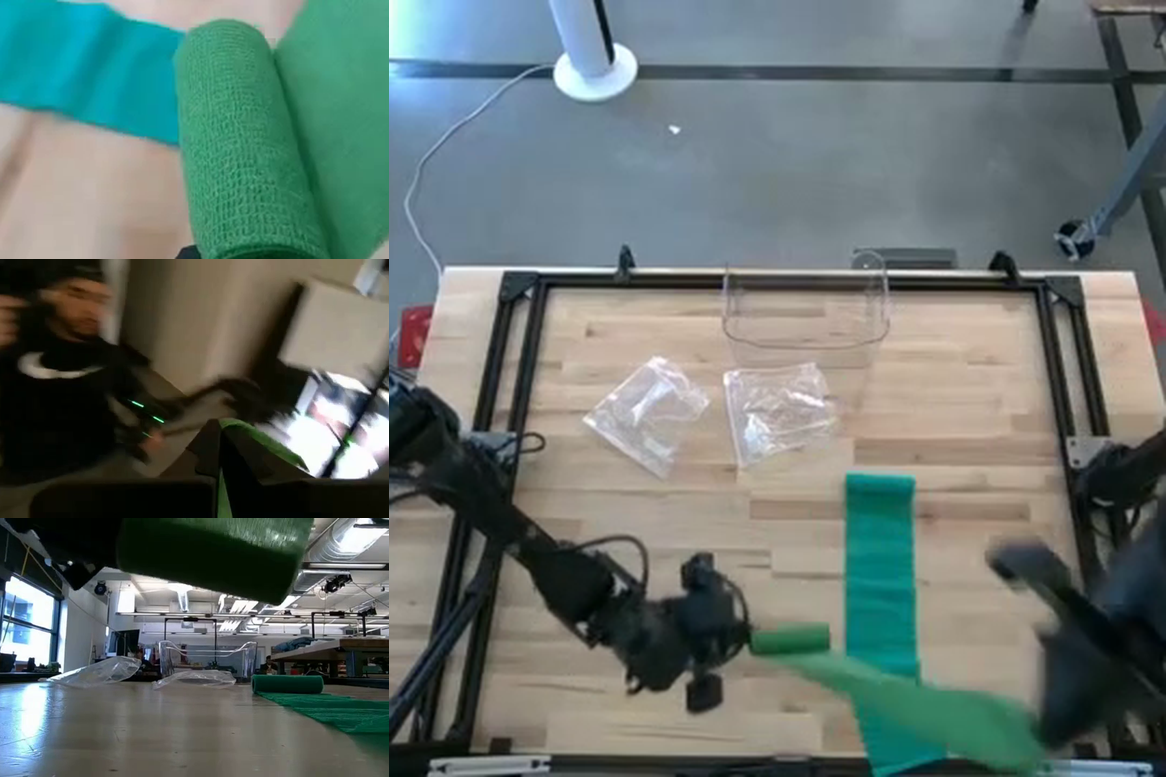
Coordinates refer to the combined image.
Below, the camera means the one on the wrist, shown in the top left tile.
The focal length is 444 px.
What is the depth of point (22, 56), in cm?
27.7
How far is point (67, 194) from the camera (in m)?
0.234
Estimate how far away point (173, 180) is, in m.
0.250
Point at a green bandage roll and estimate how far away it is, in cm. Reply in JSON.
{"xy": [246, 157], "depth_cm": 10.6}
